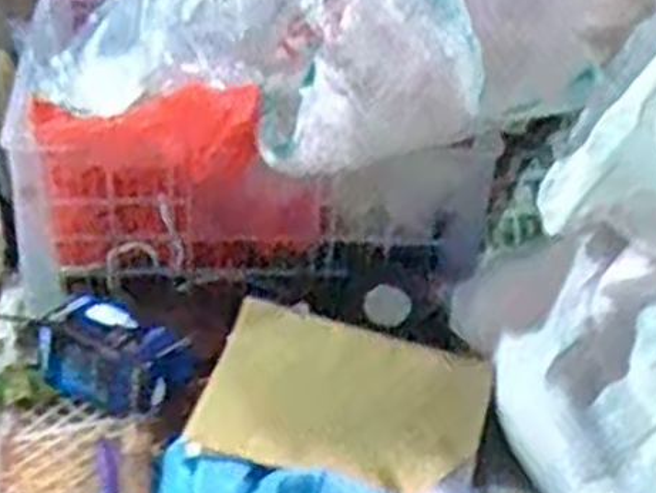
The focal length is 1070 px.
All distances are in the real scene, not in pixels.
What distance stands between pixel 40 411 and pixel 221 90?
0.962ft

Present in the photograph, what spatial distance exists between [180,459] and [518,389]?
252mm

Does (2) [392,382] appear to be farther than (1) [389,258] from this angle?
No

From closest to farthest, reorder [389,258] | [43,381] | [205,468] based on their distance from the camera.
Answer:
[205,468] < [43,381] < [389,258]

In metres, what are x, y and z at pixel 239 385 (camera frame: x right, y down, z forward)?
(-0.066, 0.104, 0.799)

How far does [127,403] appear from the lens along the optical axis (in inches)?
32.90

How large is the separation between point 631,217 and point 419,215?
0.200 m

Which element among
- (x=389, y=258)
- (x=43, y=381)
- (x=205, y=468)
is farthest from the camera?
(x=389, y=258)

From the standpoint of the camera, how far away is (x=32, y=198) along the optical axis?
2.856 ft

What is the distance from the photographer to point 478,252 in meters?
0.959

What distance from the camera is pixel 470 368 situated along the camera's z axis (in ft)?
2.779

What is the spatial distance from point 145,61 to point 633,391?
469mm

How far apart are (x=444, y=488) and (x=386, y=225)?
252 mm

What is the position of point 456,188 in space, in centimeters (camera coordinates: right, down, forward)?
(10.8, -4.9, 91.1)

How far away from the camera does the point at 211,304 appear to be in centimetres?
97.2

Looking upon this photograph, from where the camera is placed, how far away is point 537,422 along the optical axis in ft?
2.519

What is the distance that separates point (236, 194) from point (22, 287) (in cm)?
22.1

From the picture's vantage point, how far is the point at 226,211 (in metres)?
0.910

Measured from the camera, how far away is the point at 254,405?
78.5 centimetres

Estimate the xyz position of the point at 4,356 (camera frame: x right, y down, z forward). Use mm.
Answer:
(-270, 92, 882)

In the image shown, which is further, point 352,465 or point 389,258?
point 389,258

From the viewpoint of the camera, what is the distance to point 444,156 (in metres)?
0.890

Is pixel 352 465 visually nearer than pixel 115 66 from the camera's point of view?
Yes
